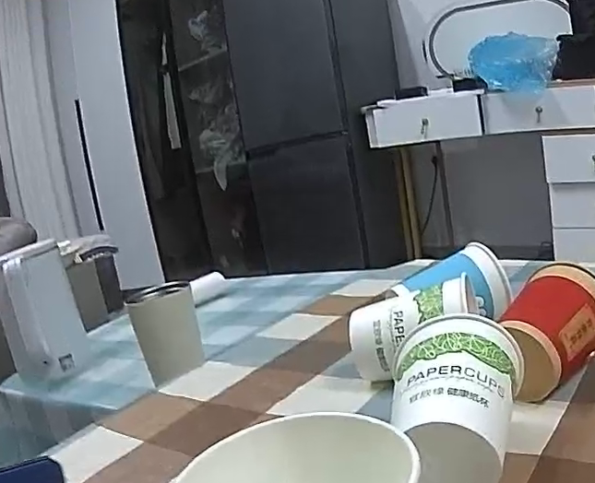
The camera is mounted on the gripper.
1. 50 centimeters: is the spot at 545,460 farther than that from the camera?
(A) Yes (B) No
B
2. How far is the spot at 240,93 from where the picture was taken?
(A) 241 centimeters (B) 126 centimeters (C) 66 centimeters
A
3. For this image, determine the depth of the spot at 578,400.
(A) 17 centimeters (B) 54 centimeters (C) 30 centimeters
C
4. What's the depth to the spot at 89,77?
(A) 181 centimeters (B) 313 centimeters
B
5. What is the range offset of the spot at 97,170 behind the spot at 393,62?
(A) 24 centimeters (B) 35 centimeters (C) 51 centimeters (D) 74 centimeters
D
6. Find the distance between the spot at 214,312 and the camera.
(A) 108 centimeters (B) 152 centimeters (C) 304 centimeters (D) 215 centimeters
A
